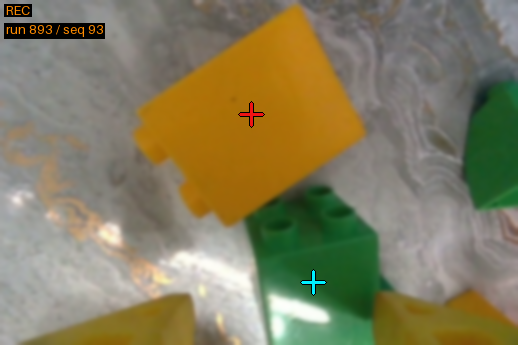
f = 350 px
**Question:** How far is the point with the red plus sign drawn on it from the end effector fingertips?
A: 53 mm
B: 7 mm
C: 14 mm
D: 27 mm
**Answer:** A: 53 mm

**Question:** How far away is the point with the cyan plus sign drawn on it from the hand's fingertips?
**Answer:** 14 mm

